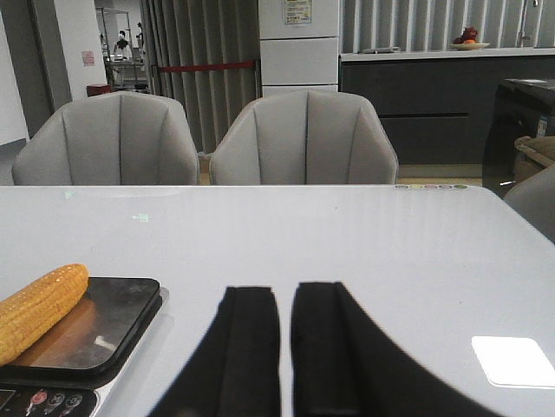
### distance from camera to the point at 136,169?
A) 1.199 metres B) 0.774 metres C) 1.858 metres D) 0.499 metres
A

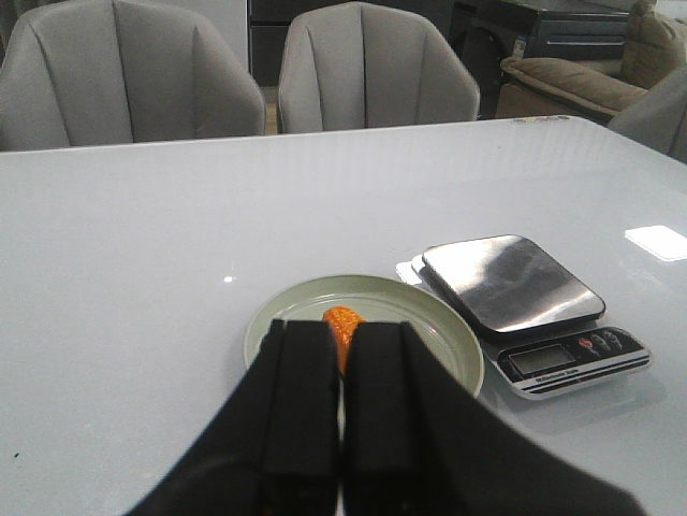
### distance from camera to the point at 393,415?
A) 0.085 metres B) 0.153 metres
A

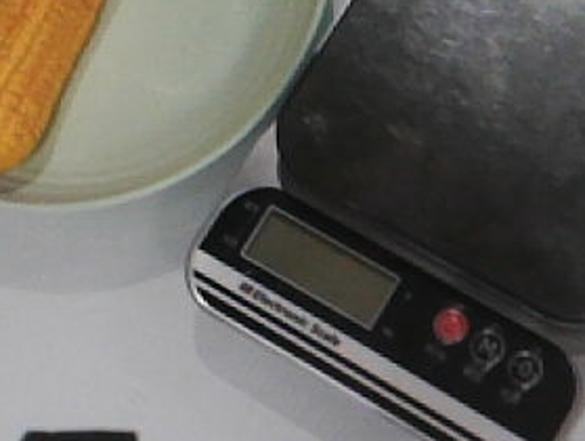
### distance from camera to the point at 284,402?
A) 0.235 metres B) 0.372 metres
B

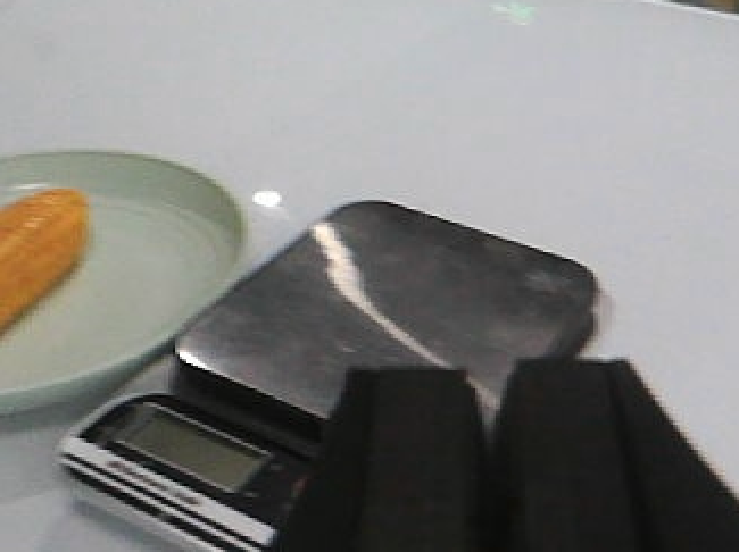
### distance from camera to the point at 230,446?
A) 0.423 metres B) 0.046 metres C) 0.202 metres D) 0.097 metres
A

